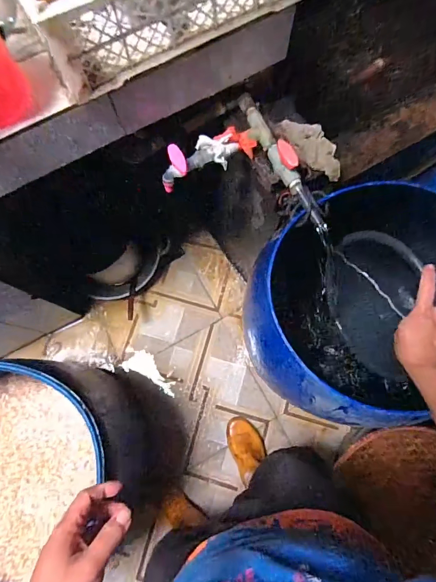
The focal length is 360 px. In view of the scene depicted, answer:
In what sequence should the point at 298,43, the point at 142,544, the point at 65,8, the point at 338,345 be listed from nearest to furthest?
the point at 65,8
the point at 338,345
the point at 142,544
the point at 298,43

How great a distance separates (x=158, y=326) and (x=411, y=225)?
90.6 cm

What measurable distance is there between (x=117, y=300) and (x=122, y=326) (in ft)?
0.314

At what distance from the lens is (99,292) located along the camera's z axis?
1322 mm

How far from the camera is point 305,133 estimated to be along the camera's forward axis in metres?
0.721

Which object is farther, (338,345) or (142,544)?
(142,544)

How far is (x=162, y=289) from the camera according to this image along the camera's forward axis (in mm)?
1374

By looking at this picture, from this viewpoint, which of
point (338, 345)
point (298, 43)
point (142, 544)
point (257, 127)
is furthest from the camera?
point (298, 43)

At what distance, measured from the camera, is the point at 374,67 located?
121.1 cm

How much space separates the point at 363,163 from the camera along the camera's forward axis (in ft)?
2.722

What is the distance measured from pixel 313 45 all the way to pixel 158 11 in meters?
1.291

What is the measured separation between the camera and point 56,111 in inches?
20.69

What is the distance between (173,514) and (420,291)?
3.242 feet

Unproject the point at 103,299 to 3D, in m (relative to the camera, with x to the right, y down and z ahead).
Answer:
(-0.420, 0.030, 1.329)

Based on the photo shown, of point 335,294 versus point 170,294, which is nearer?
point 335,294

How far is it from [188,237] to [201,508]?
93.2 centimetres

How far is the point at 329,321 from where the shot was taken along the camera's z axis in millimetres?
839

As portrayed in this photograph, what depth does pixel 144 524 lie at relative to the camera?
1.220 m

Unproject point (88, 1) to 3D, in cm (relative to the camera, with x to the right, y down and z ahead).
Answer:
(-15.0, -33.6, 42.1)

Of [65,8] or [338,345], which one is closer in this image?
[65,8]

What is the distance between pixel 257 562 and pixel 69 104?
1.991 ft

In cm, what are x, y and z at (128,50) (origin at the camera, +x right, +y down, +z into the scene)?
(-12.4, -33.5, 50.6)

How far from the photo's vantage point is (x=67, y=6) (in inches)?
16.42
